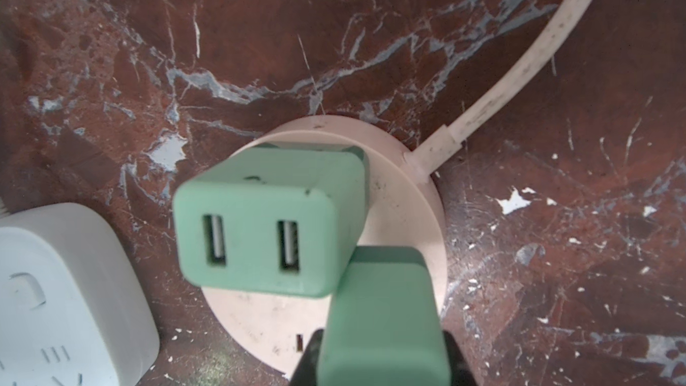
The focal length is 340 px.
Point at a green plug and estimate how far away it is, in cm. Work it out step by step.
Location: (385, 368)
Edges: (320, 349), (446, 349)
Size in the image = 446 - 320 = 126 px
Real size: about 2.4 cm
Depth = focal length * real size / size in the image = 340 * 2.4 / 126 = 6.5 cm
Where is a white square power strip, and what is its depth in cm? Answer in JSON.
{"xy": [29, 296], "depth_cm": 15.3}
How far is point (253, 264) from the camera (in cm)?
7.9
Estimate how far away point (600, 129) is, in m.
0.132
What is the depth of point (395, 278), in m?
0.085
